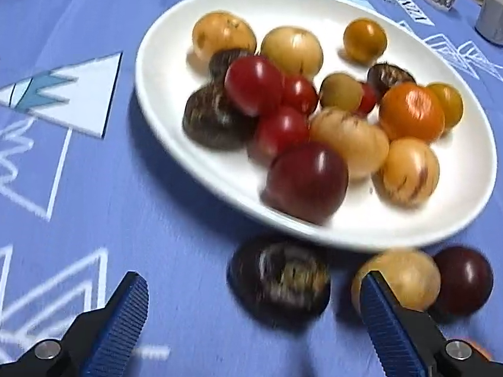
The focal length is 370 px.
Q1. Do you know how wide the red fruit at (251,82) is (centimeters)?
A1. About 3.0 cm.

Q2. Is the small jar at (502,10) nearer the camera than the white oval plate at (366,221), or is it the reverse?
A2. The white oval plate.

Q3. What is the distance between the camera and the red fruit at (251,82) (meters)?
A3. About 0.178 m.

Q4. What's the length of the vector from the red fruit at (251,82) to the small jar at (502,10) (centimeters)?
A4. About 47.8 cm.

